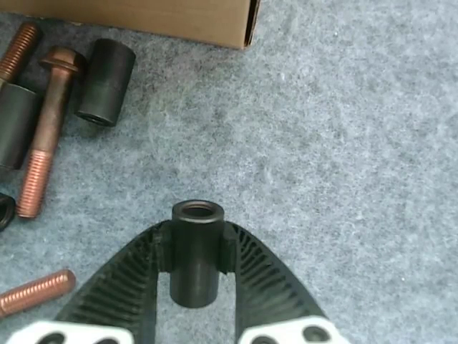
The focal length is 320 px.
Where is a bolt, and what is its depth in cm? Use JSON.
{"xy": [46, 129], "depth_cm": 14.4}
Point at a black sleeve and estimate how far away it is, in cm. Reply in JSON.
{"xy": [195, 280], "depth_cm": 11.7}
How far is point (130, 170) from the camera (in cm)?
15.1
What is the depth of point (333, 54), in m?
0.158
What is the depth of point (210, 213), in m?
0.120
